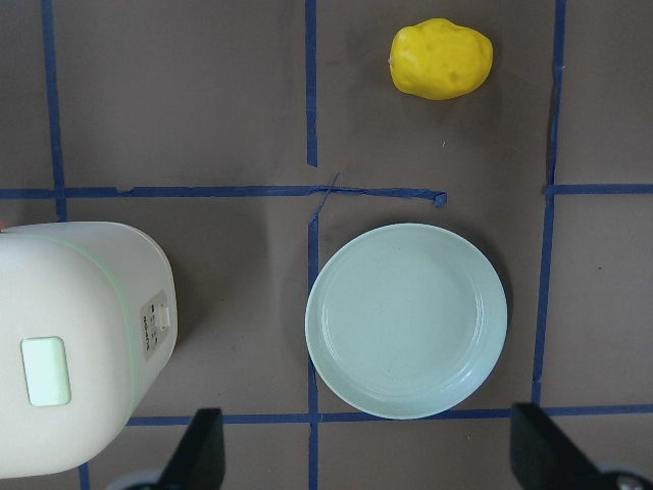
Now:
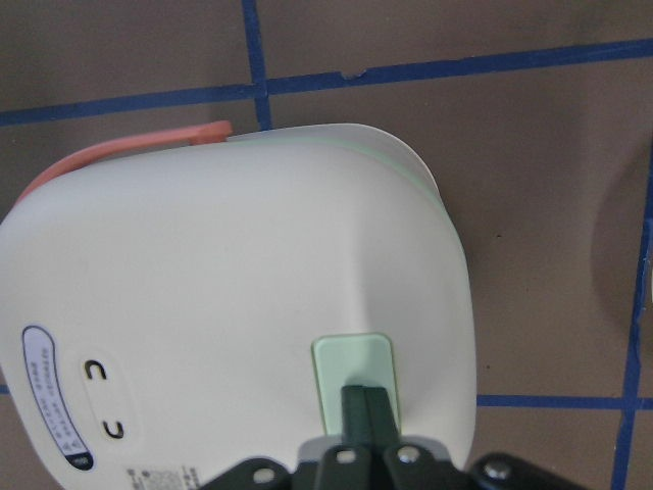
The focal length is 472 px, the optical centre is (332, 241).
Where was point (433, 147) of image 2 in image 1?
[177, 240]
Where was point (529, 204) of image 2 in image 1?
[239, 280]
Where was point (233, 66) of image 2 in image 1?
[41, 177]
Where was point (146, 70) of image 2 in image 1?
out of view
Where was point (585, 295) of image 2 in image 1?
[278, 341]
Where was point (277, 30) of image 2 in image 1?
[74, 157]
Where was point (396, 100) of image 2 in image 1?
[153, 208]
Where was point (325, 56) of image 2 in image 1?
[106, 177]
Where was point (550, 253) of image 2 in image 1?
[254, 312]
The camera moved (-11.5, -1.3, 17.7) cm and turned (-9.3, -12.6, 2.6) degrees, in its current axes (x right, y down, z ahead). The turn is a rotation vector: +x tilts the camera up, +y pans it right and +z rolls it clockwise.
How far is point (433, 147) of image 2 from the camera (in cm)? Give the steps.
Same point in image 1: (177, 240)
Lens distortion: small
Corrected for the turn = (177, 240) rotated by (9.3, 12.6, -2.6) degrees = (283, 169)
Disparity in x = 283 - 433 = -150 px
Pixels from centre = 283 - 332 = -49 px
Depth = (focal length · move right - pixels from centre · move ahead) / disparity = (472 · (-11.5) - (-49) · 17.7) / (-150) = (-5428 - (-867.3)) / (-150) = -4560.7 / (-150) = 30.4 cm
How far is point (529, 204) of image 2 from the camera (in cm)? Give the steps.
Same point in image 1: (239, 280)
Lens distortion: small
Corrected for the turn = (239, 280) rotated by (9.3, 12.6, -2.6) degrees = (344, 205)
Disparity in x = 344 - 529 = -185 px
Pixels from centre = 344 - 332 = 12 px
Depth = (focal length · move right - pixels from centre · move ahead) / disparity = (472 · (-11.5) - 12 · 17.7) / (-185) = (-5428 - 212.4) / (-185) = -5640.4 / (-185) = 30.5 cm
